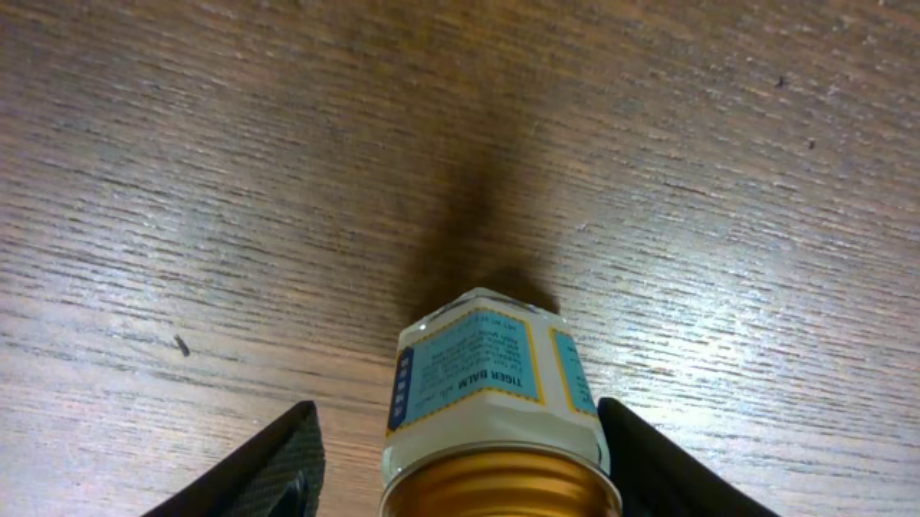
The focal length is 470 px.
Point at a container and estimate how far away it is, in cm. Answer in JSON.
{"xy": [496, 444], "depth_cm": 6.9}
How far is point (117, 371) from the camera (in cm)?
11.7
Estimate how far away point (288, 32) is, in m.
0.077
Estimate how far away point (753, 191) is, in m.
0.092
